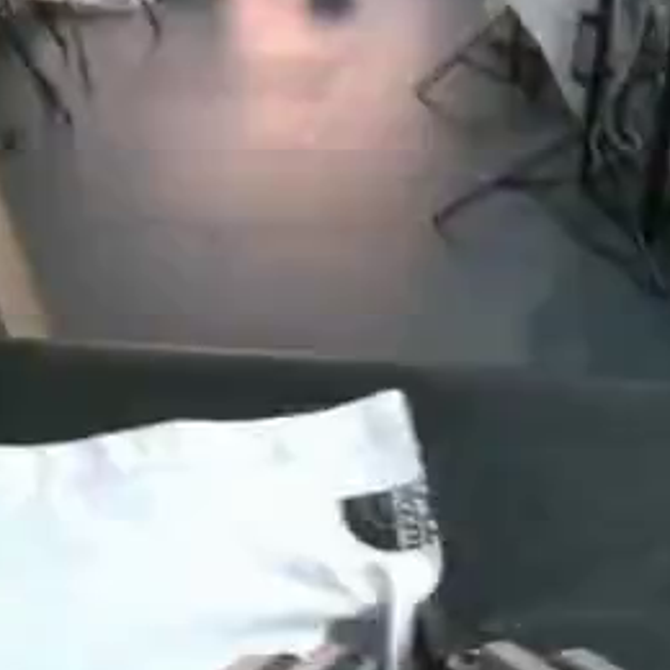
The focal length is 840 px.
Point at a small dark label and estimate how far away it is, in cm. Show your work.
Position in the image: (387, 516)
Edges: (352, 530), (432, 510)
Size in pixels = sqrt((432 - 352)^2 + (530 - 510)^2) = 82 px
Real size: about 2.3 cm
Depth = focal length * real size / size in pixels = 840 * 2.3 / 82 = 23.6 cm
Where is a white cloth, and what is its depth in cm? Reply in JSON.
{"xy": [32, 586], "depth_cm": 22.3}
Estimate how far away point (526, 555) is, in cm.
22.6
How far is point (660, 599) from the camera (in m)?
0.213
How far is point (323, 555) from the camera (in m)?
0.223
